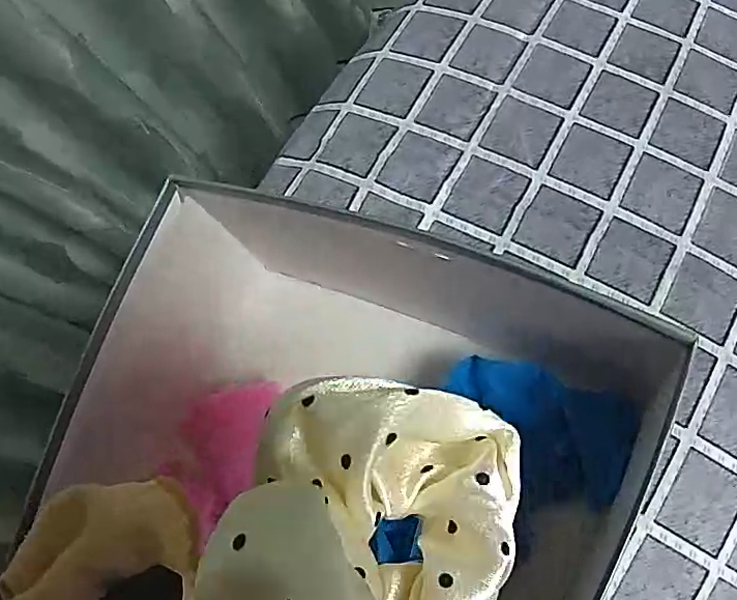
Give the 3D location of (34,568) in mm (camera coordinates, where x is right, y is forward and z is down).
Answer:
(-88, 140, 65)

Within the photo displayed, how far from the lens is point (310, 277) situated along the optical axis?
1.000 feet

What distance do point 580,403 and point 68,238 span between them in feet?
2.093

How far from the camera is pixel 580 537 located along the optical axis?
9.47 inches

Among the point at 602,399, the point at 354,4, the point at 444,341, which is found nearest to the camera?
the point at 602,399

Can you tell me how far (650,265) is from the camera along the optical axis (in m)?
0.276

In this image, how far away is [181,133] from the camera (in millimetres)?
771

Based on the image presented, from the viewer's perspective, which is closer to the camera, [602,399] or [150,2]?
[602,399]

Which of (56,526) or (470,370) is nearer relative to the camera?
(56,526)

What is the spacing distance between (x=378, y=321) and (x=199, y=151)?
609 mm

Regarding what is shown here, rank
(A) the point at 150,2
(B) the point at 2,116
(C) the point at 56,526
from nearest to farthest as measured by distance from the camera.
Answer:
1. (C) the point at 56,526
2. (B) the point at 2,116
3. (A) the point at 150,2

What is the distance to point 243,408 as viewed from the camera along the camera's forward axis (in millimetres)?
270

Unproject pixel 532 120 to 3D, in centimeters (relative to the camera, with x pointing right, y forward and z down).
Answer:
(8.3, 31.8, -9.6)

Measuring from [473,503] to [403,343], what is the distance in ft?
0.582

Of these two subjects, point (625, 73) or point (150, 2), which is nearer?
point (625, 73)

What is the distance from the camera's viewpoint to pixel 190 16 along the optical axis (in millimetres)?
685

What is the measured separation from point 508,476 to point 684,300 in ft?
0.620

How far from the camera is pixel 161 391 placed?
0.900ft

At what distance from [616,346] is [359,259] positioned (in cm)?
10.3

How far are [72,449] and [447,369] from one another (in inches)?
6.40

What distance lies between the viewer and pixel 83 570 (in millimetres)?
143

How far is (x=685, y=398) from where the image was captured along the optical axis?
0.251m

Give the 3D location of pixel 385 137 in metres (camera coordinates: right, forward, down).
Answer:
(0.009, 0.336, -0.088)
